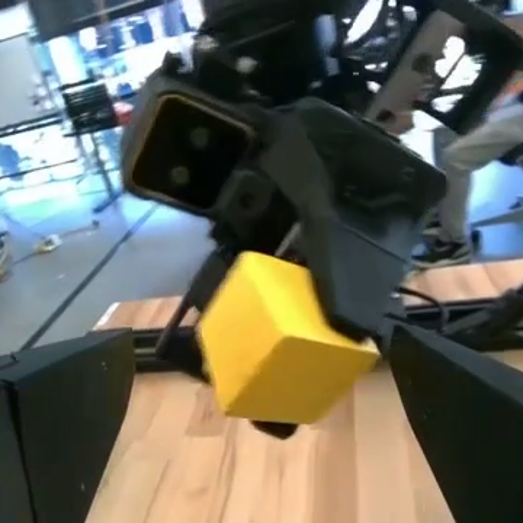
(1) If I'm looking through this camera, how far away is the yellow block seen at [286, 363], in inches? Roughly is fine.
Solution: 4 inches
